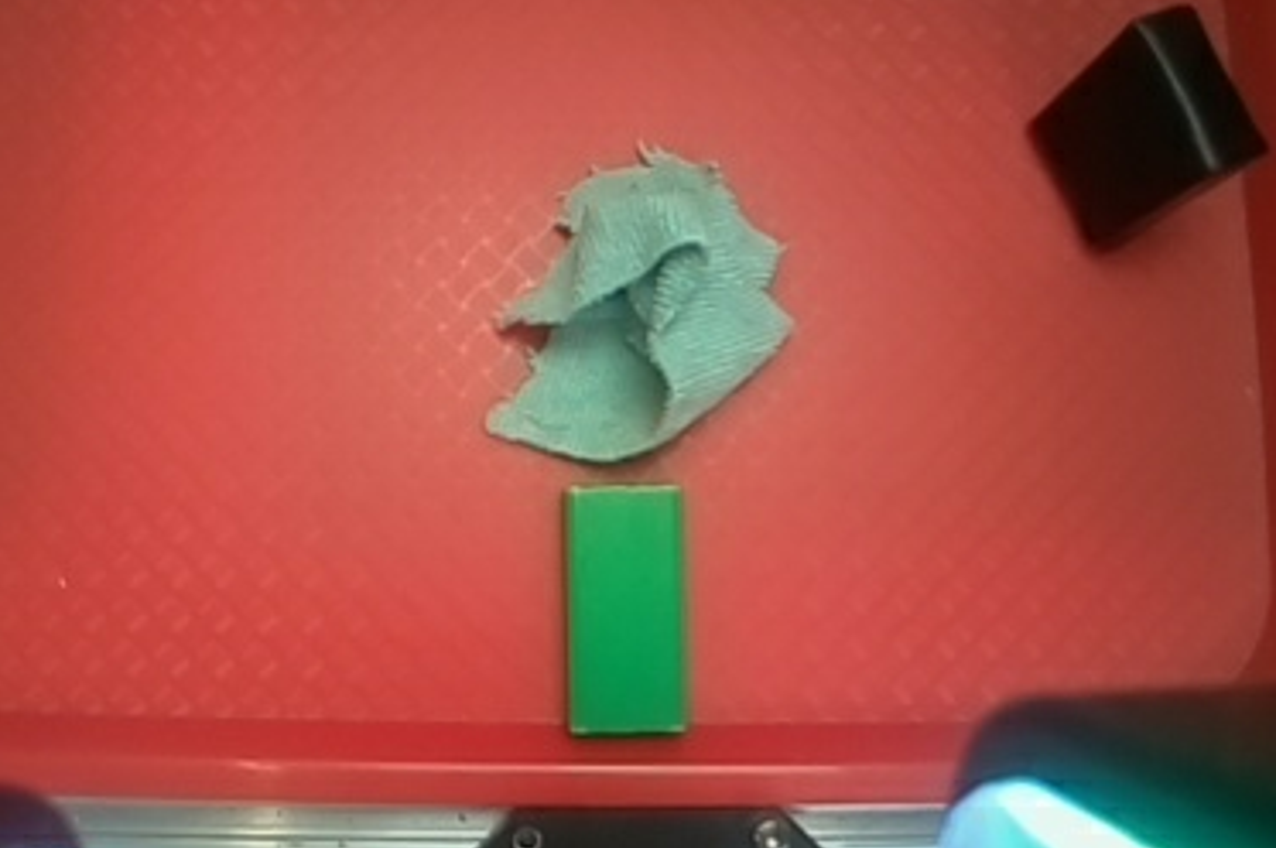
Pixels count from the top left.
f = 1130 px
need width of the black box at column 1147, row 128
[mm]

Something like 51mm.

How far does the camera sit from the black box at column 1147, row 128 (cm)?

I'd estimate 26.6cm.

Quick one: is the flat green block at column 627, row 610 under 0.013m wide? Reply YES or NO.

NO

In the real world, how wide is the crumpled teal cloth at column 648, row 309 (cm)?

Around 5.8cm across.

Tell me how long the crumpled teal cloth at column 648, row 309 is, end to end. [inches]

I'd say 3.2in.

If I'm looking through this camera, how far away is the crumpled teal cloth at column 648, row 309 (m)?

About 0.277m.

